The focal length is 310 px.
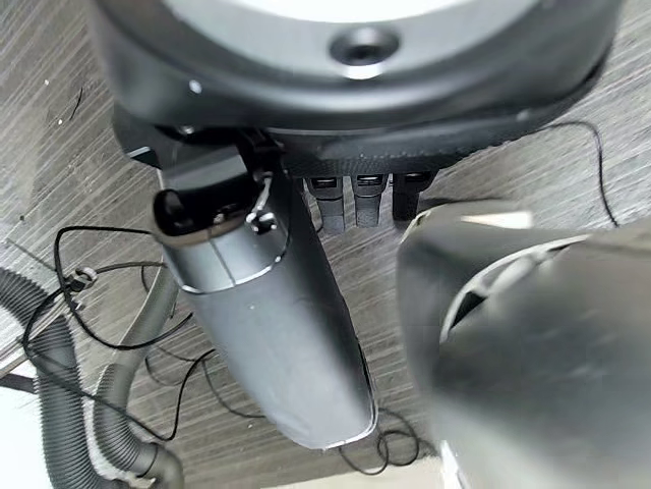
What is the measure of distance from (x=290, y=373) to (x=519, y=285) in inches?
4.91

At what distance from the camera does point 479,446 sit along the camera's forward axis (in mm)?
126

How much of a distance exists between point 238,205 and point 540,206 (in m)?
0.606

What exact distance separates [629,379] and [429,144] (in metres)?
0.103

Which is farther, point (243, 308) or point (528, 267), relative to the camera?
point (528, 267)

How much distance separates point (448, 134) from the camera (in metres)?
0.059

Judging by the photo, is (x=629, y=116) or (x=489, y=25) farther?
(x=629, y=116)

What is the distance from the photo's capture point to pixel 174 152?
6.4 centimetres

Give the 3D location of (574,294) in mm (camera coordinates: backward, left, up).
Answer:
(-127, -103, -17)

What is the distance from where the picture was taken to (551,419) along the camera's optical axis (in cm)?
10.7

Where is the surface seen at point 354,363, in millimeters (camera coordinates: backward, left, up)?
(-96, -9, -34)

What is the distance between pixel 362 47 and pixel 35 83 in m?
1.065

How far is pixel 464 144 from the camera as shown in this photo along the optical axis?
0.201 ft

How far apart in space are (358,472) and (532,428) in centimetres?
77.5

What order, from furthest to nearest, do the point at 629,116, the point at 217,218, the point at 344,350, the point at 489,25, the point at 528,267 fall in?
1. the point at 629,116
2. the point at 528,267
3. the point at 344,350
4. the point at 217,218
5. the point at 489,25

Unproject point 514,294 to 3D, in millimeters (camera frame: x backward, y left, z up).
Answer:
(-149, -92, -20)

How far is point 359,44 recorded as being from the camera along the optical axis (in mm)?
46

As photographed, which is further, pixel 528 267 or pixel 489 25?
pixel 528 267

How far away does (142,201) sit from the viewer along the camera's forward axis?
72.6 centimetres

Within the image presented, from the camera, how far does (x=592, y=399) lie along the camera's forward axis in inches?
3.95

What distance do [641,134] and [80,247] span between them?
3.926ft

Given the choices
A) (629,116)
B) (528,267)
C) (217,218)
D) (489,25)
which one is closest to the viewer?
(489,25)

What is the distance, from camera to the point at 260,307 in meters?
0.074
